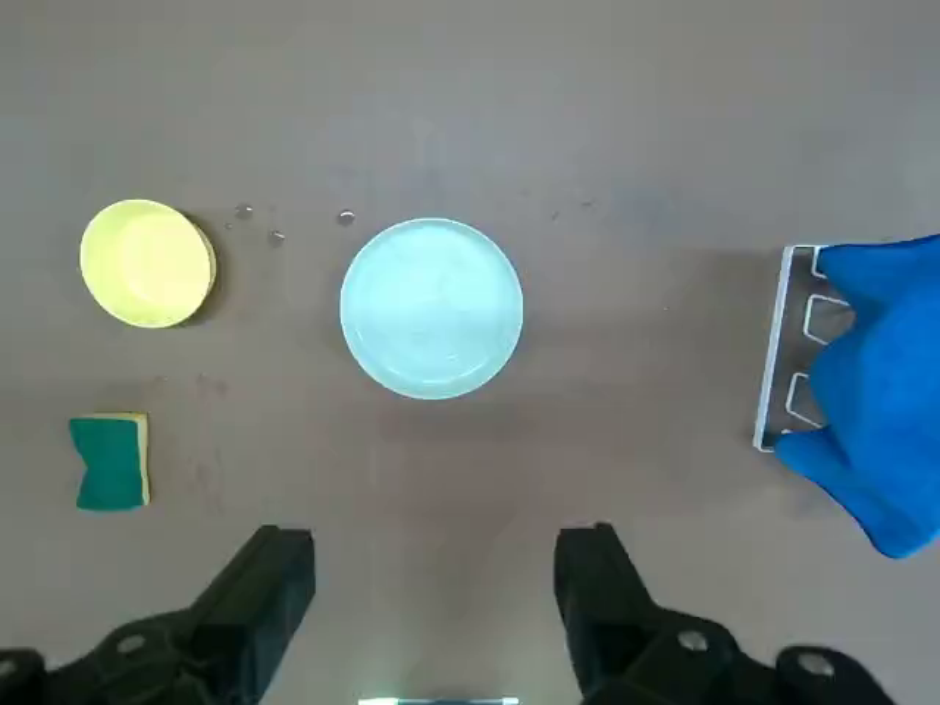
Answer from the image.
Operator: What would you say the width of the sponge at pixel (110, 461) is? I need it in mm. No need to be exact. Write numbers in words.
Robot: sixty-seven millimetres
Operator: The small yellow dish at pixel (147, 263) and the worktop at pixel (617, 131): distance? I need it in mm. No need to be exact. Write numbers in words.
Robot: four hundred eighty-six millimetres
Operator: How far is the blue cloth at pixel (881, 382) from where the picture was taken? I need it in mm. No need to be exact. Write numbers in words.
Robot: four hundred sixty-four millimetres
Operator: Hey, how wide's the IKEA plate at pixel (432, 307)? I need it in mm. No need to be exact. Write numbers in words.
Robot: one hundred eighty-four millimetres
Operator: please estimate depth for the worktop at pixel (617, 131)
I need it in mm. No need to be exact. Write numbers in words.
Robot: five hundred fifty-nine millimetres
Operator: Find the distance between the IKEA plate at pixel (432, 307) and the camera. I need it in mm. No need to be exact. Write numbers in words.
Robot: five hundred eighty-seven millimetres
